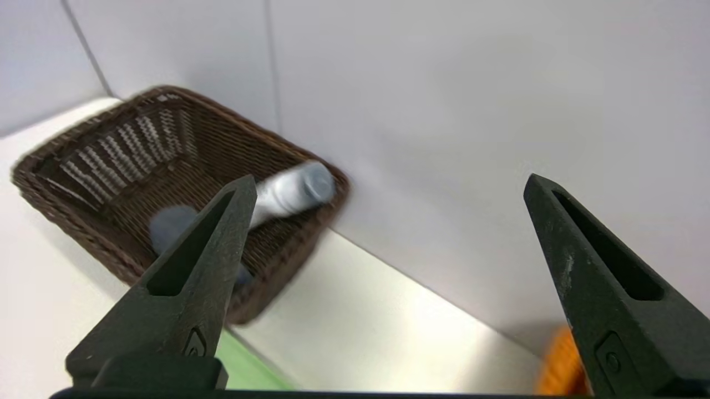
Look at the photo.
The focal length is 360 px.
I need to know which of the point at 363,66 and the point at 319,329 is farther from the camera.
The point at 319,329.
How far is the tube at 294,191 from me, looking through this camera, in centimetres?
~33.2 cm.
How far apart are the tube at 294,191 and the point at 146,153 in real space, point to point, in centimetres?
~24.5 cm.
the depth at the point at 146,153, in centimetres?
~45.1 cm.
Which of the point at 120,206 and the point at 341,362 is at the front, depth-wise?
The point at 341,362.
